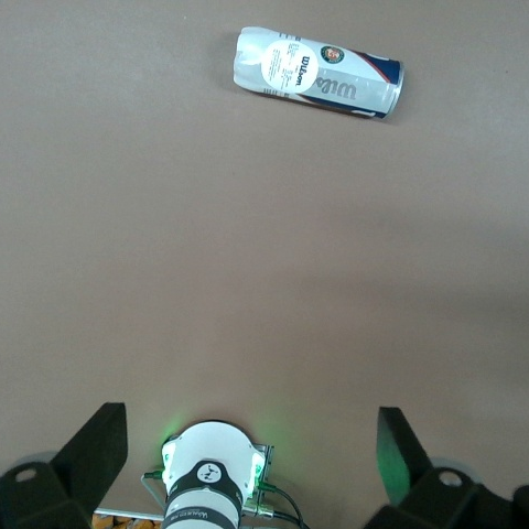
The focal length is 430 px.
Operator: how long is the thing, the can
Measure in metres. Number only.
Robot: 0.210
